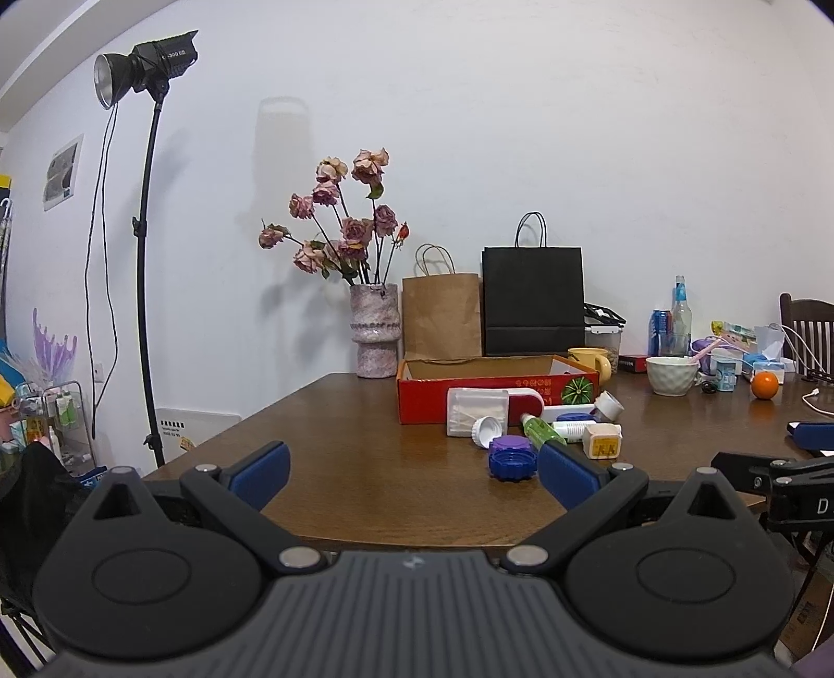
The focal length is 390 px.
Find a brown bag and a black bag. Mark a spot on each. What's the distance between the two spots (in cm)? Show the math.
Brown bag: pixel (441, 307), depth ≈ 100.3 cm
Black bag: pixel (534, 295), depth ≈ 92.0 cm
Gap in the image plane ≈ 22.6 cm
Depth gap = 100.3 - 92.0 = 8.3 cm
Distance = √(gap in the image plane² + depth gap²) = √(22.6² + 8.3²) = 24.1 cm
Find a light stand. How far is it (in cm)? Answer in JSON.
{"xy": [151, 64], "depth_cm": 66.9}
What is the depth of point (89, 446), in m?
1.313
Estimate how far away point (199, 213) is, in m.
1.138
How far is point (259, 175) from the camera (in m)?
1.095
